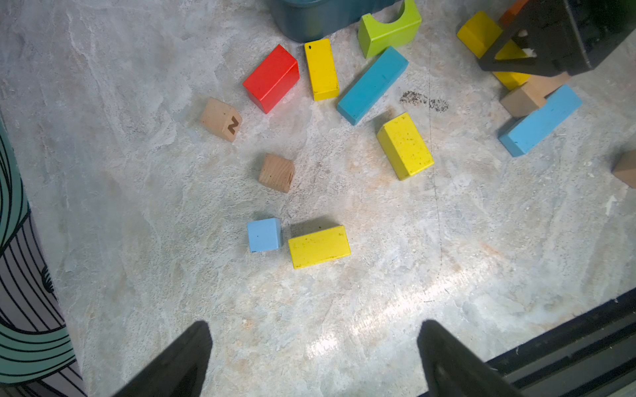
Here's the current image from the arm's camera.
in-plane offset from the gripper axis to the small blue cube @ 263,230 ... left by 2.0 inches / down by 1.5 inches
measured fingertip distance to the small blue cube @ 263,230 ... 5.5 inches
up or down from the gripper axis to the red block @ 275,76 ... up
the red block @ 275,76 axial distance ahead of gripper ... 8.1 inches
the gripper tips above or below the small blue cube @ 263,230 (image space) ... below
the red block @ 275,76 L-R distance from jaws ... left by 1.6 inches
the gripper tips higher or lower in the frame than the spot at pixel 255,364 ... higher
